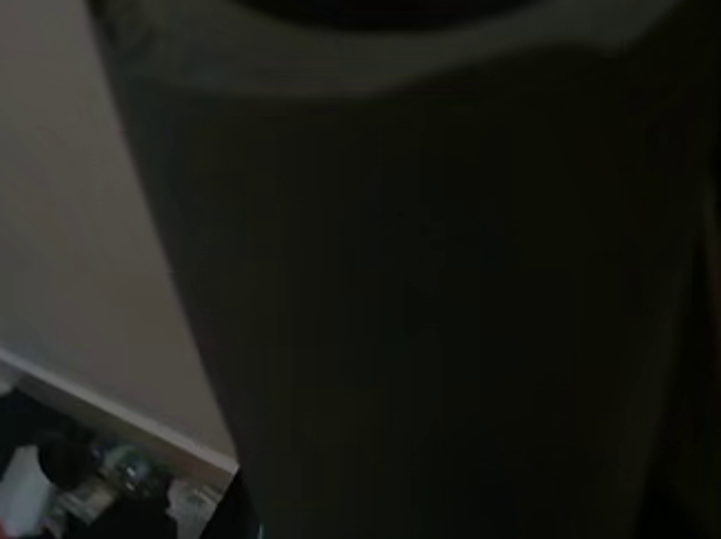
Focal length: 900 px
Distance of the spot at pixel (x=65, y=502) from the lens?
129.9 cm
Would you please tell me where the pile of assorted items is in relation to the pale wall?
The assorted items are on the floor next to the base of the pale wall.
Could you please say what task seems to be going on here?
The task isn't clear, as a large dark object blocks most of the view.
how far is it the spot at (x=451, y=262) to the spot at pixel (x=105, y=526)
130.4 cm
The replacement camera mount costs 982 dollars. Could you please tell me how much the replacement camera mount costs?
The replacement camera mount costs 982 dollars.
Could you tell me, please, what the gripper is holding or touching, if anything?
Can't tell; too dark and obstructed
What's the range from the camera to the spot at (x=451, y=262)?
5.0 cm
